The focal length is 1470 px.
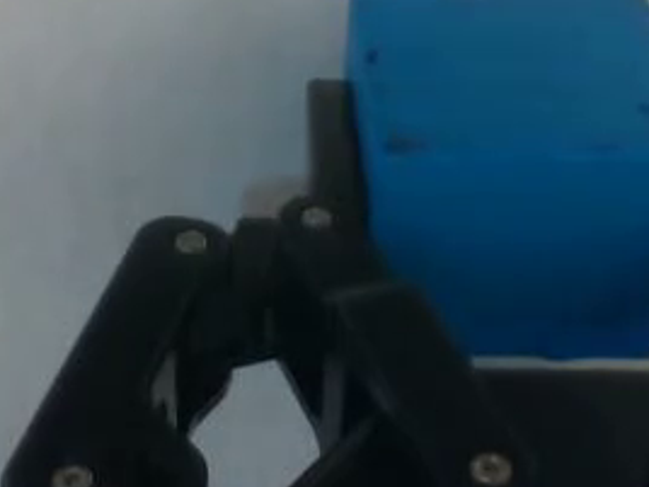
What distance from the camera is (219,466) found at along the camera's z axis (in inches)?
17.18

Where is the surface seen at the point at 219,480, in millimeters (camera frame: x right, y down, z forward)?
(-32, 72, 441)

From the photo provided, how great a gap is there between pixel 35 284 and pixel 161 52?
78 mm

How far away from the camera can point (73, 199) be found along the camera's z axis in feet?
1.224

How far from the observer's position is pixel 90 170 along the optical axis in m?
0.368

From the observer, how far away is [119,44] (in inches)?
13.66

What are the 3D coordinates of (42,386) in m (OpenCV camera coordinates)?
(-0.079, 0.040, 0.412)

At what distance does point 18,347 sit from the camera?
40.2 cm

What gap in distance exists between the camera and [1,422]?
0.419 metres

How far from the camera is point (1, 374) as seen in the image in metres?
0.408

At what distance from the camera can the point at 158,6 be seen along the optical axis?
0.342 meters
